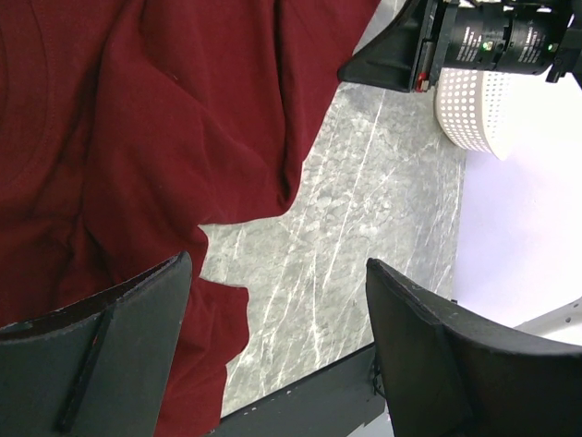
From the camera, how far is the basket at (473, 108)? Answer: 57.9 centimetres
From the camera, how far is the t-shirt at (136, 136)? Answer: 21.4 centimetres
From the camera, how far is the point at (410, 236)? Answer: 61.1 centimetres
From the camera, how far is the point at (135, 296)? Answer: 9.8 centimetres
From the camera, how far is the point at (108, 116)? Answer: 21.2 centimetres
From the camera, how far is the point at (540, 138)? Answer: 72.9 centimetres
